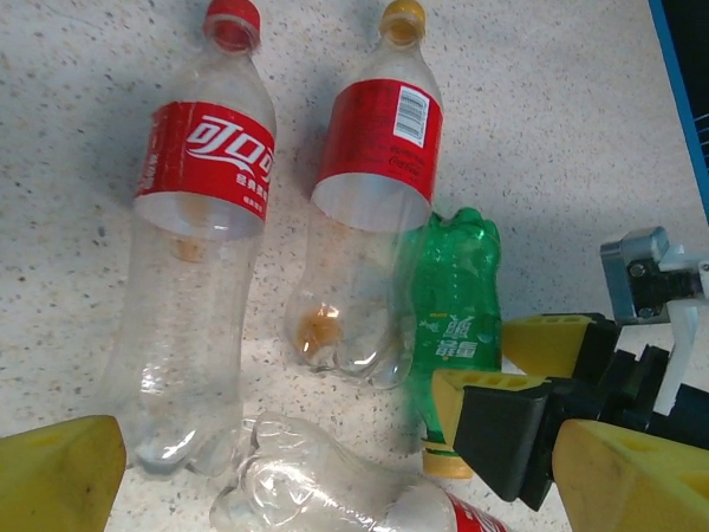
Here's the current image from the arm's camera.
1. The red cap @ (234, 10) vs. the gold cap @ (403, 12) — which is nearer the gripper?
the red cap
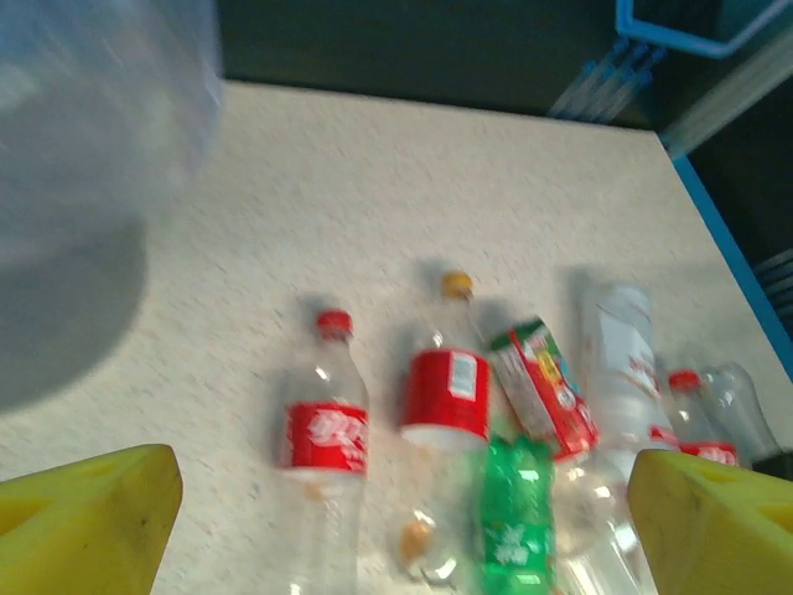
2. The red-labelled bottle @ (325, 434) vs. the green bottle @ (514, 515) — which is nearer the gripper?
the red-labelled bottle
